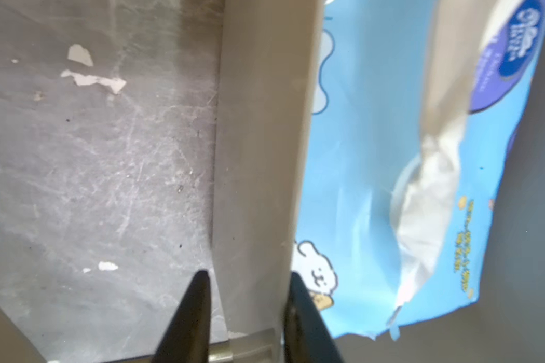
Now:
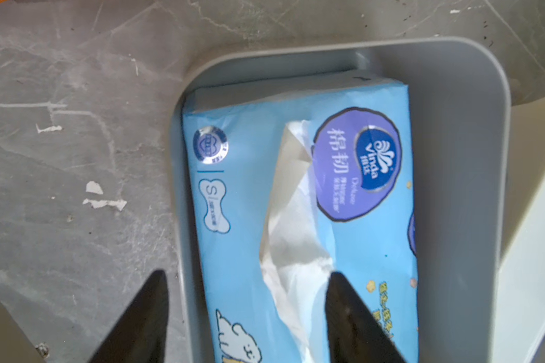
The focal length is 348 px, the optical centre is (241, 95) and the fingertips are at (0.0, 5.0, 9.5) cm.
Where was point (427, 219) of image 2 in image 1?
[520, 132]
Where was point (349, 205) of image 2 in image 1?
[478, 92]
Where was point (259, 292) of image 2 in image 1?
[350, 196]
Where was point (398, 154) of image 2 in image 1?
[538, 35]
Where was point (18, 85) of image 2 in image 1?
out of view
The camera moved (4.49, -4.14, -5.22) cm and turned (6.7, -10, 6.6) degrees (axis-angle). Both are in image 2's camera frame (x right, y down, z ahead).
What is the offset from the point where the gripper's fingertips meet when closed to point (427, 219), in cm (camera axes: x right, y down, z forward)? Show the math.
Same point in image 1: (520, 132)
Lens distortion: small
With the camera's turn undone = (520, 132) rotated by (-6.7, 10, -6.6) degrees = (649, 142)
Shift in x = 649 - 427 = 222 px
Pixels from centre = 649 - 241 = 408 px
Depth = (focal length * move right - pixels from centre * move ahead) / shift = (348 * 4.49 - 408 * (-5.22)) / 222 = (1562.52 - (-2129.76)) / 222 = 3692.28 / 222 = 16.6 cm
Right of the camera ≈ 8.9 cm
Down from the camera ≈ 5.6 cm
From the fingertips = (right, down, depth) - fingertips = (8.9, 5.6, 16.6) - (0.0, 5.0, 9.5) = (8.9, 0.6, 7.1) cm
Between the fingers? no
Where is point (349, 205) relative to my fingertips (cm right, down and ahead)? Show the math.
Same point in image 1: (478, 92)
Lens distortion: small
With the camera's turn undone = (478, 92) rotated by (-6.7, 10, -6.6) degrees = (581, 100)
Shift in x = 581 - 349 = 232 px
Pixels from centre = 581 - 241 = 340 px
Depth = (focal length * move right - pixels from centre * move ahead) / shift = (348 * 4.49 - 340 * (-5.22)) / 232 = (1562.52 - (-1774.8)) / 232 = 3337.32 / 232 = 14.4 cm
Right of the camera ≈ 4.5 cm
Down from the camera ≈ 4.3 cm
From the fingertips = (right, down, depth) - fingertips = (4.5, 4.3, 14.4) - (0.0, 5.0, 9.5) = (4.5, -0.7, 4.9) cm
Between the fingers? no
